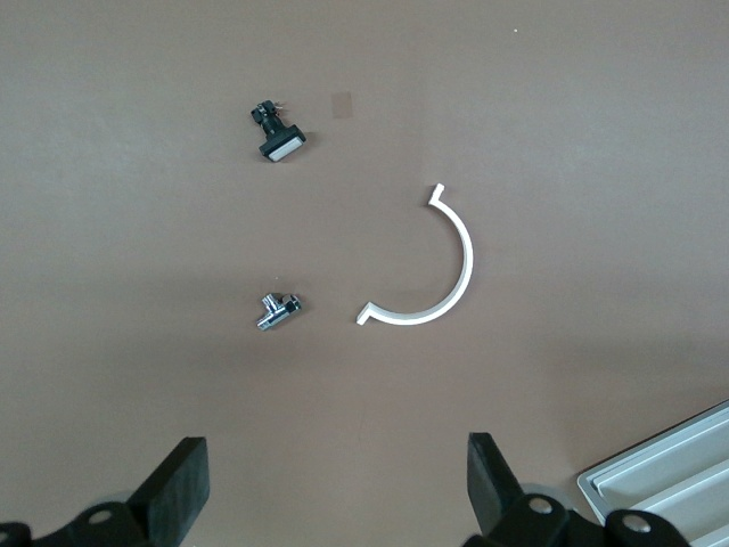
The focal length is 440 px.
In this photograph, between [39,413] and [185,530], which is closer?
[185,530]

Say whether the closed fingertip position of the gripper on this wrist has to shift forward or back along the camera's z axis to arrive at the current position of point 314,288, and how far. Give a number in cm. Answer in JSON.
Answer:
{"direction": "forward", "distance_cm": 39.2}

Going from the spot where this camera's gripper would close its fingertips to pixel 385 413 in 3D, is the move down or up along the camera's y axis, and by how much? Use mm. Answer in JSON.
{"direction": "down", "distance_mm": 115}

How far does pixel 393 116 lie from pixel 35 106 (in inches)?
17.12

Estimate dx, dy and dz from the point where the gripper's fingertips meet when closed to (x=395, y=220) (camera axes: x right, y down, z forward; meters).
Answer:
(0.044, -0.133, 0.374)

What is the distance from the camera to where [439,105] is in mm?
515

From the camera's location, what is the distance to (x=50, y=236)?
1.832ft

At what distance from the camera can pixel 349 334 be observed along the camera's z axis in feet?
1.85

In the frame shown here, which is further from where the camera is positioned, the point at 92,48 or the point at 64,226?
the point at 64,226

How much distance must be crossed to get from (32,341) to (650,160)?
815 millimetres

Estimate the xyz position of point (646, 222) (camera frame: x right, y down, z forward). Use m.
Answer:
(0.335, -0.067, 0.527)

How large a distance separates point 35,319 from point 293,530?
1.478 ft

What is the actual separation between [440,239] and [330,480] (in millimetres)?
357

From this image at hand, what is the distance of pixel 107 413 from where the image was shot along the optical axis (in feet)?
1.96

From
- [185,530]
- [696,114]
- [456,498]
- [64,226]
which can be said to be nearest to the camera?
[185,530]

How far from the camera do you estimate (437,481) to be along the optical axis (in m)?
0.59

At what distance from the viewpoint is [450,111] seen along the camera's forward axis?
1.691ft

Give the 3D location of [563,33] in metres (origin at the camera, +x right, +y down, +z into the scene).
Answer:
(0.222, -0.279, 0.498)

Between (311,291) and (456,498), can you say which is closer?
(311,291)

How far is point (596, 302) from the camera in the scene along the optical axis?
0.55 meters

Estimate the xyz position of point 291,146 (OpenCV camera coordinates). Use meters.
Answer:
(-0.090, -0.154, 0.513)

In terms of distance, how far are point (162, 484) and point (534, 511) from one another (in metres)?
0.10

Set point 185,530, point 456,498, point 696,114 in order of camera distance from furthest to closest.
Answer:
1. point 456,498
2. point 696,114
3. point 185,530

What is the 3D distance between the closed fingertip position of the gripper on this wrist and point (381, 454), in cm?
46.2

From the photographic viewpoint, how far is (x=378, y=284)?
1.812ft

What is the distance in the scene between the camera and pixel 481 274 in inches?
21.48

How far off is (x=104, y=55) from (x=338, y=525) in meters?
0.68
